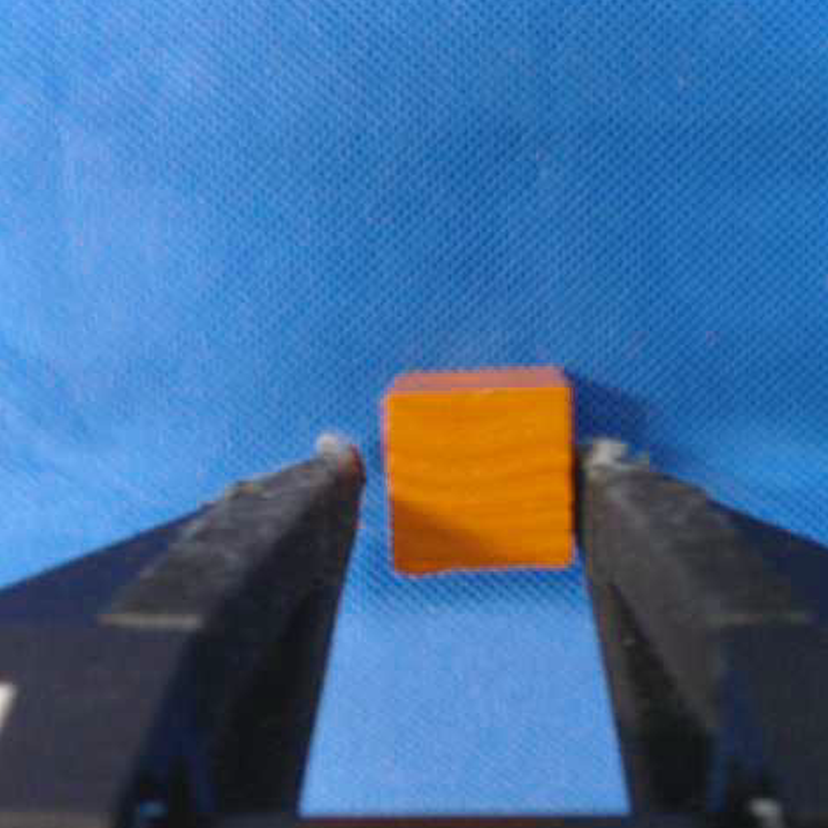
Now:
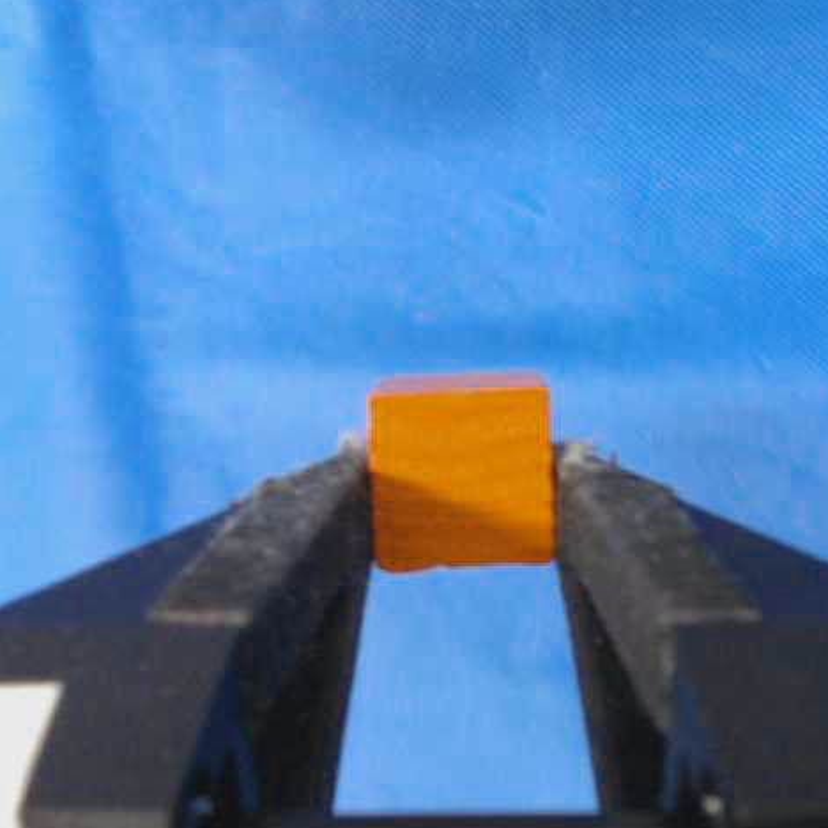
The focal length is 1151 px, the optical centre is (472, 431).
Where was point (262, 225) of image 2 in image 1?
[126, 391]
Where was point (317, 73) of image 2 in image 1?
[205, 169]
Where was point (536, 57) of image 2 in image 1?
[533, 145]
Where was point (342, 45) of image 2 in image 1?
[242, 127]
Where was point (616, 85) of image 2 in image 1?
[652, 187]
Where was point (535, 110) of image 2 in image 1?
[530, 223]
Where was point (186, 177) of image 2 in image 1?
[12, 321]
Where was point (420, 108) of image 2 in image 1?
[359, 221]
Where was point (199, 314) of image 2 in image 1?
[33, 519]
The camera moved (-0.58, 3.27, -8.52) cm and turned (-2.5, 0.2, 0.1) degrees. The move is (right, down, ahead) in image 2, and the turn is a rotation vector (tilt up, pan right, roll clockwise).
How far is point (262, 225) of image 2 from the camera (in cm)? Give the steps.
Match in image 1: (126, 391)
Lens distortion: small
With the camera's turn undone = (126, 391) rotated by (2.5, -0.2, -0.1) degrees = (121, 341)
Parallax in x = 121 - 262 = -141 px
Pixels from centre = 121 - 472 = -351 px
Depth = (focal length * move right - pixels from centre * move ahead) / parallax = (1151 * (-0.58) - (-351) * (-8.52)) / (-141) = (-667.58 - 2990.52) / (-141) = -3658.1 / (-141) = 25.9 cm
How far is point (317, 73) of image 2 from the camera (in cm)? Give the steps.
Match in image 1: (205, 169)
Lens distortion: small
With the camera's turn undone = (205, 169) rotated by (2.5, -0.2, -0.1) degrees = (197, 116)
Parallax in x = 197 - 317 = -120 px
Pixels from centre = 197 - 472 = -275 px
Depth = (focal length * move right - pixels from centre * move ahead) / parallax = (1151 * (-0.58) - (-275) * (-8.52)) / (-120) = (-667.58 - 2343) / (-120) = -3010.58 / (-120) = 25.1 cm
